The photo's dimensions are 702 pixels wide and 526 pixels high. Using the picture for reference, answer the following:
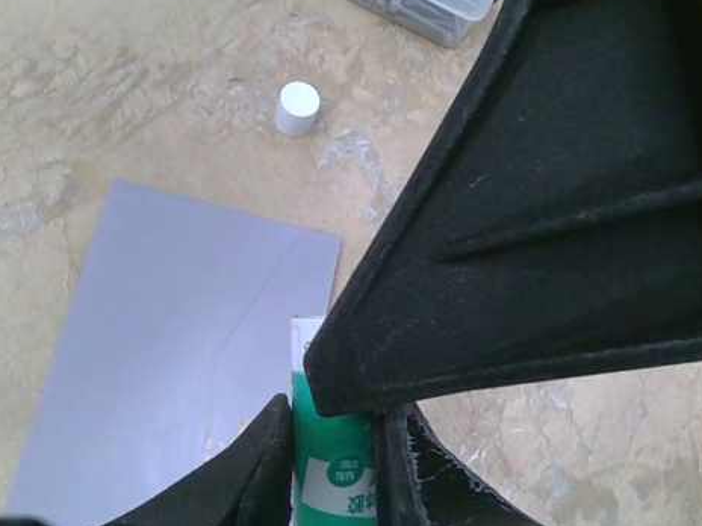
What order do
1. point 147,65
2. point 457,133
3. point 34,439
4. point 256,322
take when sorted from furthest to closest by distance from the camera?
1. point 147,65
2. point 256,322
3. point 34,439
4. point 457,133

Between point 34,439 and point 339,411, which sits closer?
point 339,411

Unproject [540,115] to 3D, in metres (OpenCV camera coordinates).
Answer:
(0.030, -0.023, 0.102)

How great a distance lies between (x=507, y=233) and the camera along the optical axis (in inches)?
4.10

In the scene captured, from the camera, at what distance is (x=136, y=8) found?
1.115 feet

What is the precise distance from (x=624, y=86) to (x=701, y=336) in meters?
0.039

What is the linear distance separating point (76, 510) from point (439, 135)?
23.4cm

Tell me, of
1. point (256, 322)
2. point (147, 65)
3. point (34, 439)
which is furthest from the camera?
point (147, 65)

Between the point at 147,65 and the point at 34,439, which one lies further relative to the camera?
the point at 147,65

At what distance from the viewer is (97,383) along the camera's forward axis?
0.914 ft

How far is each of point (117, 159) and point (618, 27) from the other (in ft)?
0.863

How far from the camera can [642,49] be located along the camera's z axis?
9.6 centimetres

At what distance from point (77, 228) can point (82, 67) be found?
83 millimetres

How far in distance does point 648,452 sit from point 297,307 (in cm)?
20.2

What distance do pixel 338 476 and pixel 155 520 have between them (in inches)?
2.31

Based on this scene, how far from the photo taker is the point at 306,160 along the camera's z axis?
337 millimetres

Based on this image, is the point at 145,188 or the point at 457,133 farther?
the point at 145,188

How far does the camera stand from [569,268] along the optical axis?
103mm

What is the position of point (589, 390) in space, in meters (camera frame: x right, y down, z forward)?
(0.127, 0.068, 0.336)

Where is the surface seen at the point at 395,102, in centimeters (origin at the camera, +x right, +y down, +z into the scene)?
(2.5, -8.8, 36.2)

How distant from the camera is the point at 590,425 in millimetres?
330

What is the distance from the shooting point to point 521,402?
1.065 ft

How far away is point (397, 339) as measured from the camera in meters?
0.114
